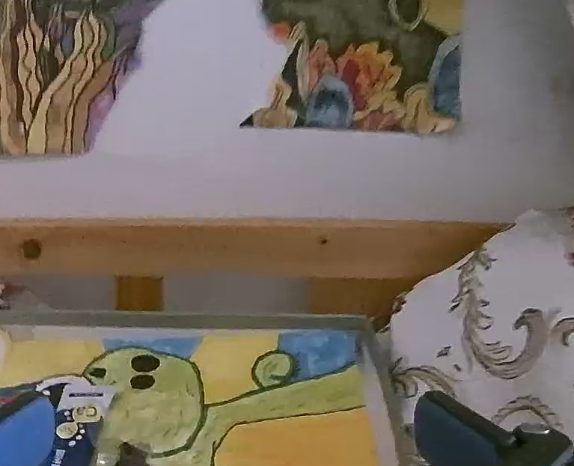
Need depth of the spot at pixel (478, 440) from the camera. About 9.6 cm.
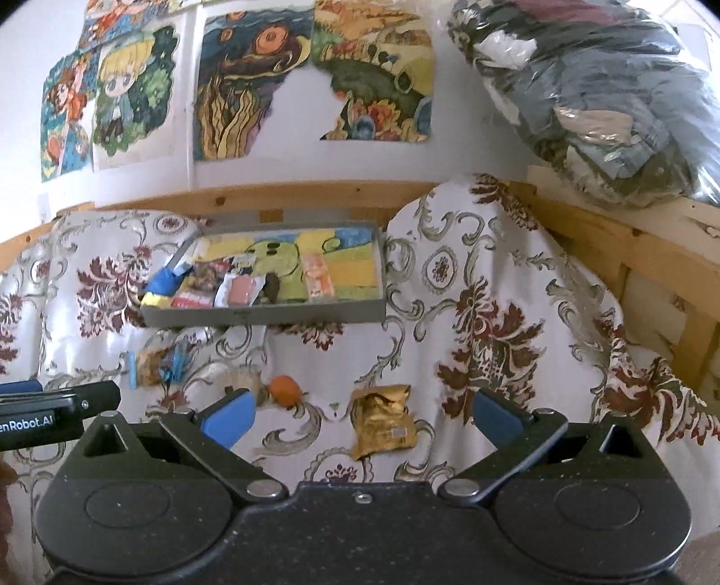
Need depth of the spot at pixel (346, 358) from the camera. About 40.7 cm.
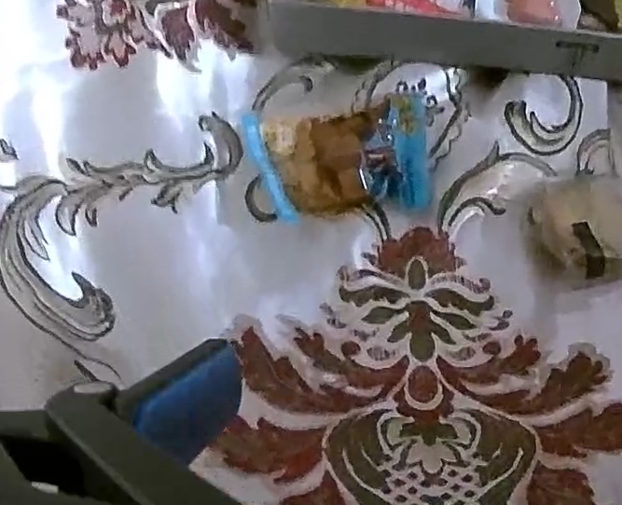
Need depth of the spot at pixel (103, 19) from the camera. About 34.9 cm.
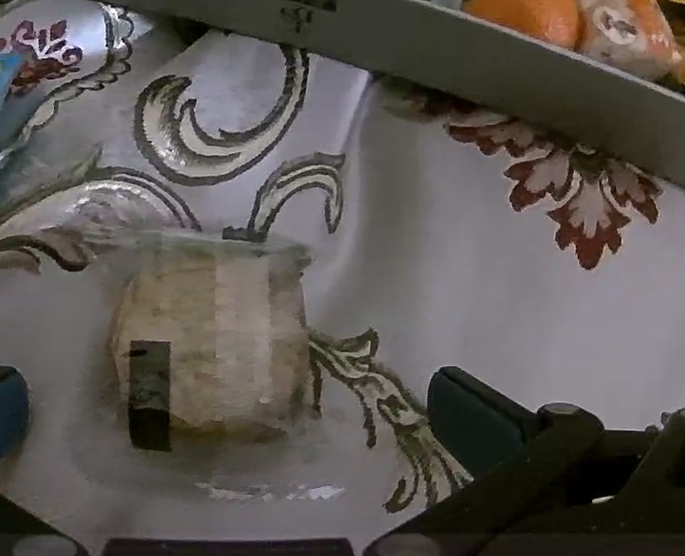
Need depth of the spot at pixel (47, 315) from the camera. About 15.2 cm.
